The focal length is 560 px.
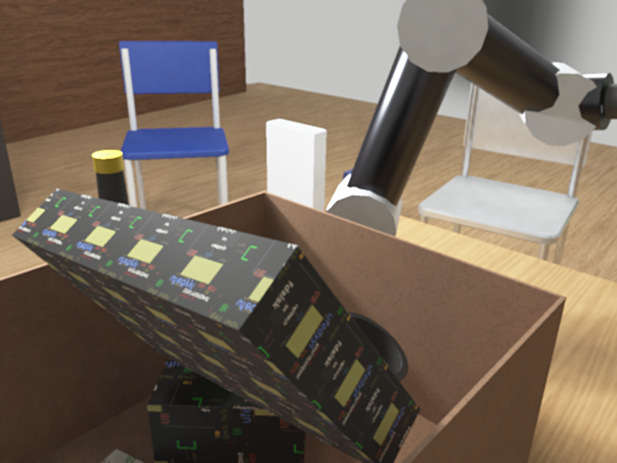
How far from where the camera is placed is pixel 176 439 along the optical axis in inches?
22.87

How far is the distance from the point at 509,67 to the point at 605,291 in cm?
47.7

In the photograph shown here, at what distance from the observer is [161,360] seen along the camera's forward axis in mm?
692

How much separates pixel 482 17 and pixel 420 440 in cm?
48.2

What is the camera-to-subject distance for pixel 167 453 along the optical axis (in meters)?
0.589

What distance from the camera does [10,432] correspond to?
1.871 feet

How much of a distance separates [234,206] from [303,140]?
1068 mm

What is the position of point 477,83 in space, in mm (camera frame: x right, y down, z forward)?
(223, -195, 724)

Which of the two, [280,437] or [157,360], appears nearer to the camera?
[280,437]

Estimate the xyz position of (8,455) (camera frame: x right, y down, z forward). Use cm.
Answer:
(-30.4, 22.7, 57.6)

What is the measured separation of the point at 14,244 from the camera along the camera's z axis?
8.327ft

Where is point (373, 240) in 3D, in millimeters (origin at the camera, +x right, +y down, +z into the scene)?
(74, 10, 636)

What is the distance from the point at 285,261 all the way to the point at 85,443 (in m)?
0.464

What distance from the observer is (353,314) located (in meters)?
0.596

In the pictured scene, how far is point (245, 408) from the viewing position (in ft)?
1.838

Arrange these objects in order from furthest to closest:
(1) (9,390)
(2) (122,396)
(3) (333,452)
(2) (122,396) → (3) (333,452) → (1) (9,390)

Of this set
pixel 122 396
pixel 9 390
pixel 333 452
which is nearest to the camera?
pixel 9 390

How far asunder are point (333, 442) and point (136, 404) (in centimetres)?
36.0

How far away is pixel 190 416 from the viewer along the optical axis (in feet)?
1.862

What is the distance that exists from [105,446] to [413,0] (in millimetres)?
605

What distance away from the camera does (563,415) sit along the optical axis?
672 mm
